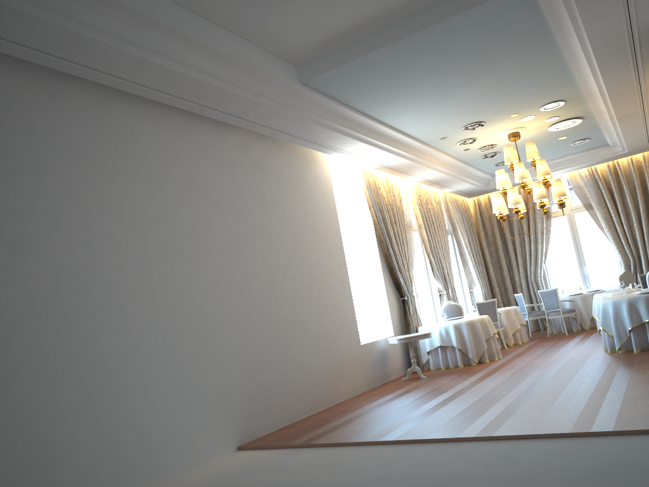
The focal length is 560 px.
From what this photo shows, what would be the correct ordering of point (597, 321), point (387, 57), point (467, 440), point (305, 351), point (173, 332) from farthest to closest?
point (597, 321) → point (305, 351) → point (387, 57) → point (173, 332) → point (467, 440)

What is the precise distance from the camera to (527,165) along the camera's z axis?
1461 centimetres

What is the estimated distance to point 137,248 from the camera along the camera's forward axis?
6003 millimetres

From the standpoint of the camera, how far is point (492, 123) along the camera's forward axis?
410 inches

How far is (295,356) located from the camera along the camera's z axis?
7979mm

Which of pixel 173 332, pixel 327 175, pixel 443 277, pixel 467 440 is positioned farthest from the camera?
pixel 443 277

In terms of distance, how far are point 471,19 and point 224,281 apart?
13.9ft

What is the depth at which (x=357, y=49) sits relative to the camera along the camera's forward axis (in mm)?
6833

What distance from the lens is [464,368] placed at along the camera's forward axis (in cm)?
1015

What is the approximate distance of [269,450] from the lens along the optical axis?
632cm

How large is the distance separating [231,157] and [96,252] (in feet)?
8.82

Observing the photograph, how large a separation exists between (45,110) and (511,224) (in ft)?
44.1

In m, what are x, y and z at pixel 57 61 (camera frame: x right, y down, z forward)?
(-2.47, -1.69, 5.22)

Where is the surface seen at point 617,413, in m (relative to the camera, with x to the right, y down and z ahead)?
(2.68, 1.55, 5.13)

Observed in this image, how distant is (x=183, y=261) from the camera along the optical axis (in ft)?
21.4

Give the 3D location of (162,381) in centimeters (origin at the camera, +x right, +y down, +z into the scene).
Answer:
(-170, 145, 590)

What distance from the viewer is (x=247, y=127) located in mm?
7758

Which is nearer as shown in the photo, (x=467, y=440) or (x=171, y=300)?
(x=467, y=440)

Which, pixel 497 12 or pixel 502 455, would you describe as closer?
pixel 502 455

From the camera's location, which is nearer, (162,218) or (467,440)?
(467,440)

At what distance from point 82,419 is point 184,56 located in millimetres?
3661

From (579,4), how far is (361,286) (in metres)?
6.59

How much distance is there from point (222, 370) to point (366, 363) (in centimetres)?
360
